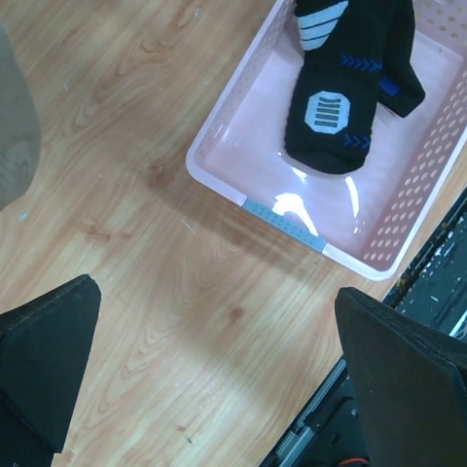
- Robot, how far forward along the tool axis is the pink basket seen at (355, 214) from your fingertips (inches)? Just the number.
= 9.0
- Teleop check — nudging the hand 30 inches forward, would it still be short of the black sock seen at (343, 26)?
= No.
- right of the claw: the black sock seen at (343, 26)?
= Yes.
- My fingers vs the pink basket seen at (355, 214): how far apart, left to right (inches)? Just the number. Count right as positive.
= +5.7
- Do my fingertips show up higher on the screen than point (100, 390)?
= Yes.
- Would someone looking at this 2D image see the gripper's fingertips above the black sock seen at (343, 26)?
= No.
